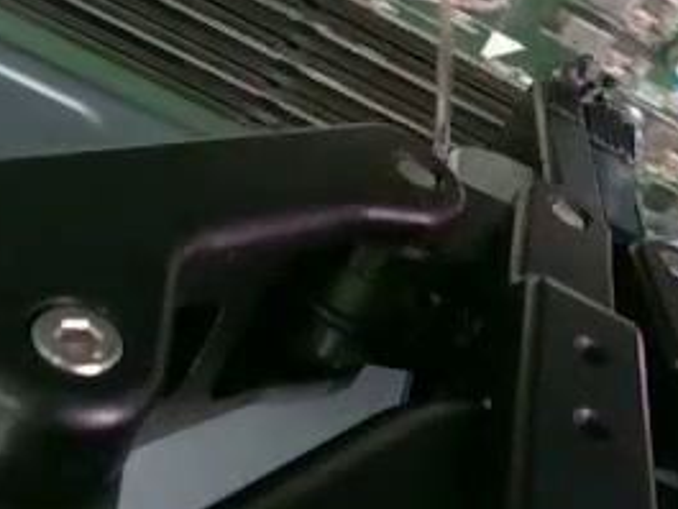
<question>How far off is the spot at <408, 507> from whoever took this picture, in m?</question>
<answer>About 0.078 m from the camera.</answer>
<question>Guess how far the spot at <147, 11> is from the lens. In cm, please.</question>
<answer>Estimated at 21.7 cm.</answer>
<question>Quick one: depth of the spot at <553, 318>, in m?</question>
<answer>It's about 0.092 m away.</answer>
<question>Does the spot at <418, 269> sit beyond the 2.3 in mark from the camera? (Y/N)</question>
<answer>Y</answer>
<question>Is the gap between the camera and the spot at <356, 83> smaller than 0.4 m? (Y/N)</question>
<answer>Y</answer>
